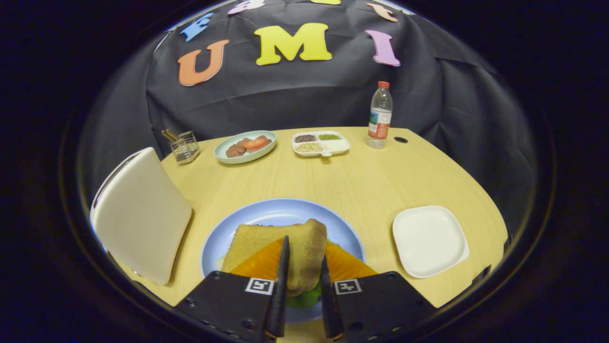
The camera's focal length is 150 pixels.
Of the blue plate seen at [280, 212] and point [276, 267], the shallower in depth is point [276, 267].
Measured point to point, point [201, 175] and the blue plate seen at [280, 212] are 11.3 inches apart.
Between point [270, 171] and point [187, 126], the one that comes first in depth is point [270, 171].
Point [183, 177] lies at roughly 13.6 inches from the camera.
Point [400, 208] has a depth from the camera of 9.2 inches.
